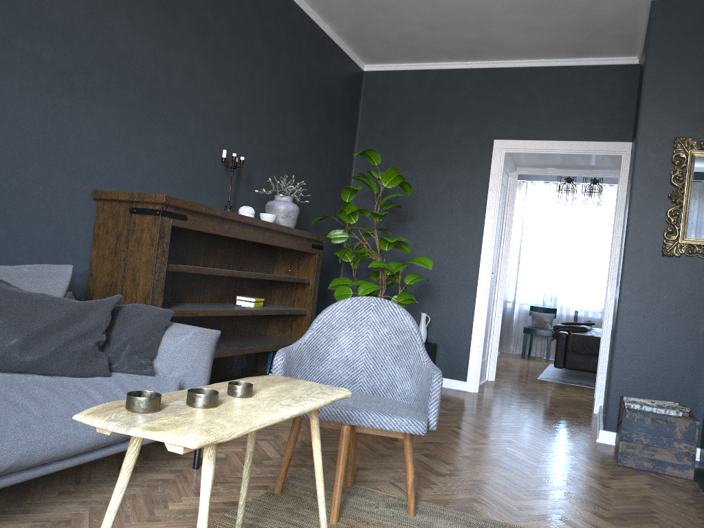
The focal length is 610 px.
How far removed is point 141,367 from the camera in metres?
2.36

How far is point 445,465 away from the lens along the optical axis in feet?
10.0

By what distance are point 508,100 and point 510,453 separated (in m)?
3.34

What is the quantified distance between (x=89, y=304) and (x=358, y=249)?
9.36 ft

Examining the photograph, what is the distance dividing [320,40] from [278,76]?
2.65 ft

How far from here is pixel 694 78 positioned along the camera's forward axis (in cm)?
393

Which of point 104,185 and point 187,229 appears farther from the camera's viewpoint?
point 187,229

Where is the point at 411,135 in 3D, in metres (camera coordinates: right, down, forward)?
(0.57, -1.32, 5.83)

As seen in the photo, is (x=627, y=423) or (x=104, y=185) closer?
(x=104, y=185)

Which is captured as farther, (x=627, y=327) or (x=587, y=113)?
(x=587, y=113)

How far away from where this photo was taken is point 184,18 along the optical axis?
355 centimetres

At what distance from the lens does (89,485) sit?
2274 mm

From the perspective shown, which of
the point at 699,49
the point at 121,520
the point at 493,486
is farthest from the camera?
the point at 699,49

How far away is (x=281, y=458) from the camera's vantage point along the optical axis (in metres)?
2.86

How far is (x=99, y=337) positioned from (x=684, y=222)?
3.50 metres

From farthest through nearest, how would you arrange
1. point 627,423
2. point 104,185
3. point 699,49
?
point 699,49 > point 627,423 > point 104,185

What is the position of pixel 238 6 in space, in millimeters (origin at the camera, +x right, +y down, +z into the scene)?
(-747, -1764, 4024)

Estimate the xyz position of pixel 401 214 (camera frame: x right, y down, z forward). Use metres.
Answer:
(0.47, -0.57, 5.82)

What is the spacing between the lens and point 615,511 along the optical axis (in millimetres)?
2665

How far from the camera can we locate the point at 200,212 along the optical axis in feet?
10.4

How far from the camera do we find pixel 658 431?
11.1 feet

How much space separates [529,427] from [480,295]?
151 cm

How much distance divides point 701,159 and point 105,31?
3.58 meters
